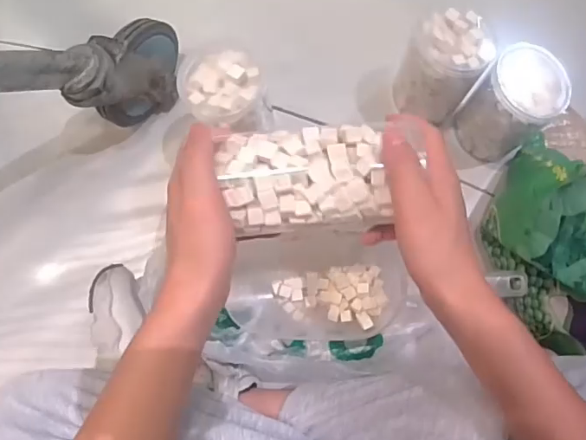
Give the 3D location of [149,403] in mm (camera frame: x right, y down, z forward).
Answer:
(-94, 118, 323)

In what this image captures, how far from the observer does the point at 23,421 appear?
1.116ft

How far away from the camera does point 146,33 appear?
1.635ft

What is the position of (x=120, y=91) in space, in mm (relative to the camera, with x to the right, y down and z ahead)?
(-164, -131, 494)

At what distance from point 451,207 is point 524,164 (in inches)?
8.19

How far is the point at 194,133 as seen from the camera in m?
0.347

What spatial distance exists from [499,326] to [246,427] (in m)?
0.223

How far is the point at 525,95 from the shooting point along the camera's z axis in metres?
0.452

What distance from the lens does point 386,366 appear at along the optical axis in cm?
50.9

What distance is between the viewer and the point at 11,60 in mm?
370

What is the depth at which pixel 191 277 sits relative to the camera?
1.085 feet

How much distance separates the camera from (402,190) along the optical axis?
0.336 metres

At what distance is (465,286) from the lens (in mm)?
321

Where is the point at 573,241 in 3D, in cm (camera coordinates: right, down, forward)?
(24.4, 0.7, 42.0)
